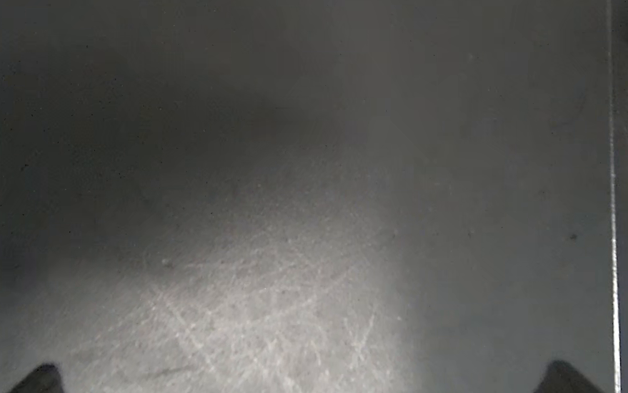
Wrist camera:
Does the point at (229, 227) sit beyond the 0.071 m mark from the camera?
Yes

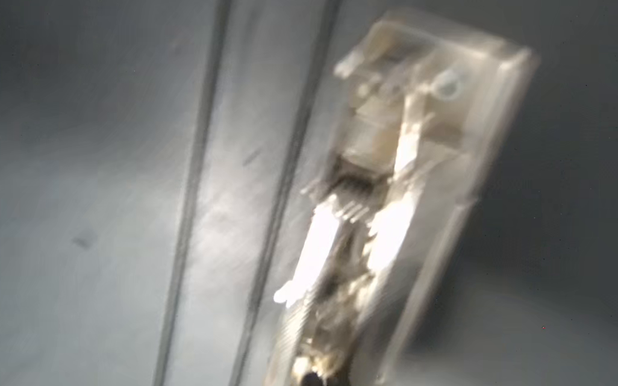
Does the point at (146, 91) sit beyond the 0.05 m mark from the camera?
Yes

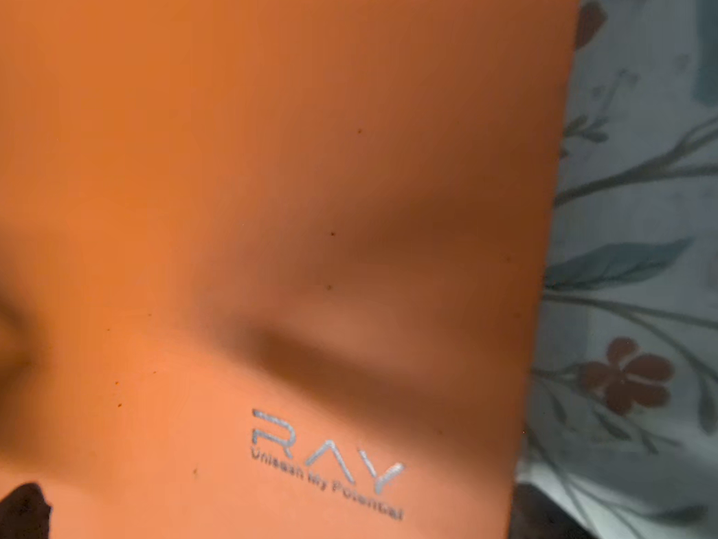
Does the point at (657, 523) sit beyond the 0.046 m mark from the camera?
Yes

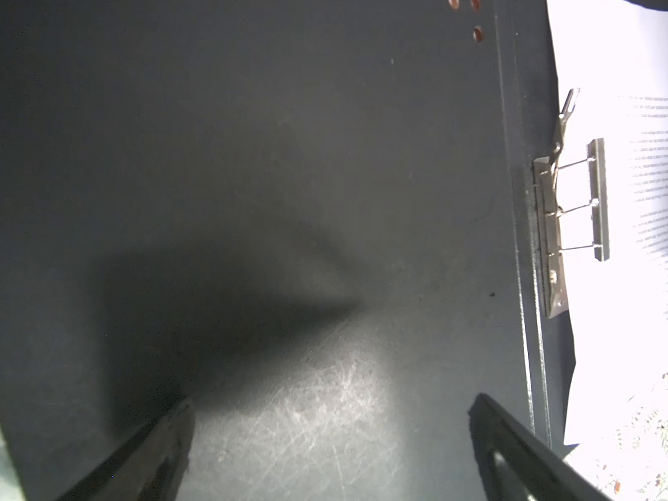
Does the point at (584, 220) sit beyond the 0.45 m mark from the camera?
No

